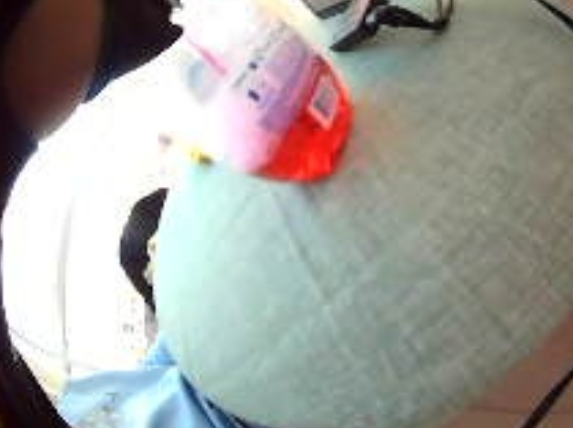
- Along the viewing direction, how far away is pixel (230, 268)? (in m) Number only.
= 0.192
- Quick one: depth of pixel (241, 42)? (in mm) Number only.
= 72
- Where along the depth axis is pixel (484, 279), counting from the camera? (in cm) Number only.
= 5.6
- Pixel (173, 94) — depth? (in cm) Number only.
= 7.5
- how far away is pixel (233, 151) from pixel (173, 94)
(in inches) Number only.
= 1.7
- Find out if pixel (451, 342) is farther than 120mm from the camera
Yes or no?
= No
